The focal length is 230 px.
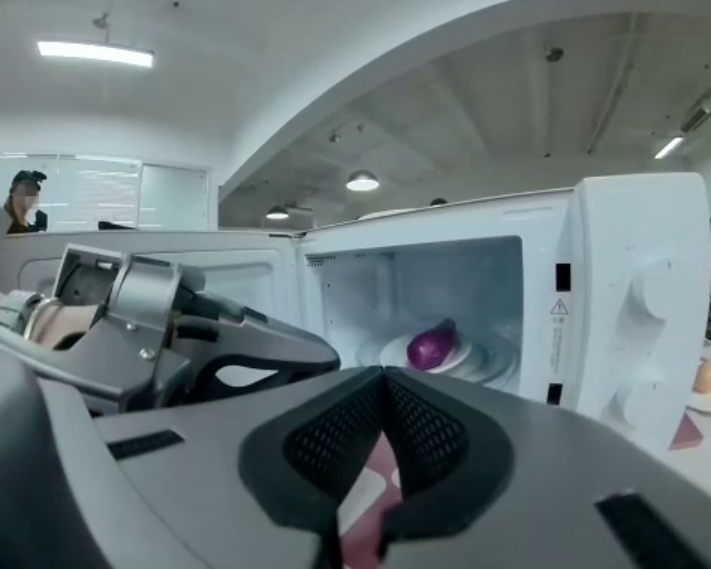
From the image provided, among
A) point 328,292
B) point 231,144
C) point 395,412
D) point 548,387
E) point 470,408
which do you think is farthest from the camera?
point 231,144

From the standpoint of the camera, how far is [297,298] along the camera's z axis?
336 mm

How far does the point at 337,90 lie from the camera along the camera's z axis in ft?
4.038

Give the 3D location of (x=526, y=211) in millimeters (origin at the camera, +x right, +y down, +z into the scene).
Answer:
(136, -57, 144)

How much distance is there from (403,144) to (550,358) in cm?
425.4

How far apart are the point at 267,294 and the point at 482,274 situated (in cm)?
38.2

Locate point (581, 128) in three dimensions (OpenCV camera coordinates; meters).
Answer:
(3.603, -2.490, 2.037)

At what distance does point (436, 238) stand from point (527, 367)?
5.66 inches

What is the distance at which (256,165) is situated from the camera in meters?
2.317

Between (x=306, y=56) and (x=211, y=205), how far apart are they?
2.229 m

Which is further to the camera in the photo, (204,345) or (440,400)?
(204,345)

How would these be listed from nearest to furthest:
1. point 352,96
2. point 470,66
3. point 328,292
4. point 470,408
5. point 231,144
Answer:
1. point 470,408
2. point 328,292
3. point 352,96
4. point 470,66
5. point 231,144

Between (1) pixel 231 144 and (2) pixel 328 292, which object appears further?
(1) pixel 231 144

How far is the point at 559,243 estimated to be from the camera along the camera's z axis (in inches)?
5.16

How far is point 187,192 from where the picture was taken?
2.580 m

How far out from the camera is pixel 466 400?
7.2 cm

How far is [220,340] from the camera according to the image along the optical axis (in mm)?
119

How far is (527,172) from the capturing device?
11.415ft

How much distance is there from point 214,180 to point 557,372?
3687mm

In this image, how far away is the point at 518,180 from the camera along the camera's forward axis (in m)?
3.641

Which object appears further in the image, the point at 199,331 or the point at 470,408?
the point at 199,331

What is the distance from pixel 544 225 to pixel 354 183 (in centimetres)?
335.6

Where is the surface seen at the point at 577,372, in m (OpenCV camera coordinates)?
(0.158, 0.070, 0.116)
